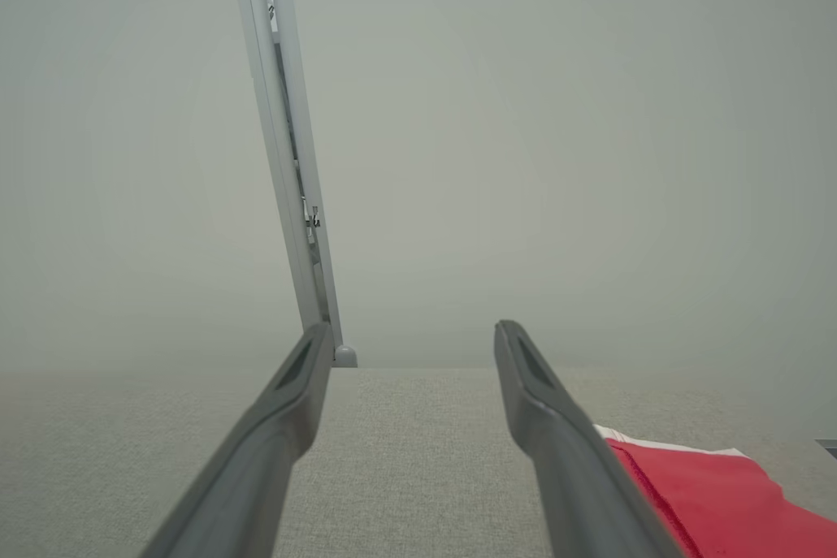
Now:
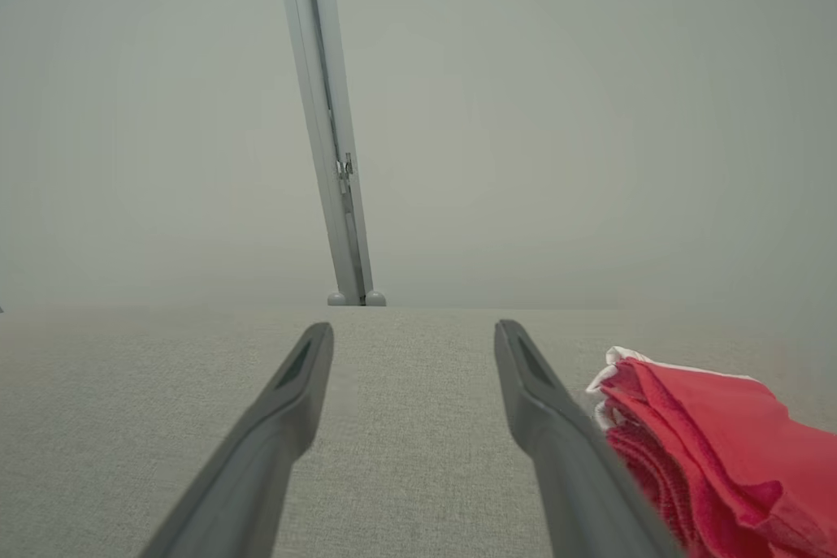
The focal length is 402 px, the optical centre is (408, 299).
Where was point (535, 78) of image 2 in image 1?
[499, 133]
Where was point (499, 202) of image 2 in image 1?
[469, 253]
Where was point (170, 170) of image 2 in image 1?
[128, 222]
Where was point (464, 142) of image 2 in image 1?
[432, 194]
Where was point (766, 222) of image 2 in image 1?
[734, 271]
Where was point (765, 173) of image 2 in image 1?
[730, 223]
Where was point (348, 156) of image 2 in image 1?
[315, 209]
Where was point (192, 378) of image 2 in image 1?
[120, 462]
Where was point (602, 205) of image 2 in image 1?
[572, 255]
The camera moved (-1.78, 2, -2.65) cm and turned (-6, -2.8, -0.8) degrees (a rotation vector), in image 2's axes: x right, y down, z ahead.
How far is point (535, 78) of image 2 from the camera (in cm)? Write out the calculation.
In image 1: (499, 133)
Lens distortion: small
Corrected for the turn = (499, 133) rotated by (6, 2.8, 0.8) degrees = (528, 80)
Disparity in x = 528 − 535 = -7 px, too small to triangulate
Depth ≈ 56.3 cm
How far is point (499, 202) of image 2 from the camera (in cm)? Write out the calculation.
In image 1: (469, 253)
Lens distortion: small
Corrected for the turn = (469, 253) rotated by (6, 2.8, 0.8) degrees = (492, 210)
Disparity in y = 210 − 202 = 8 px, too small to triangulate
Depth ≈ 65.6 cm
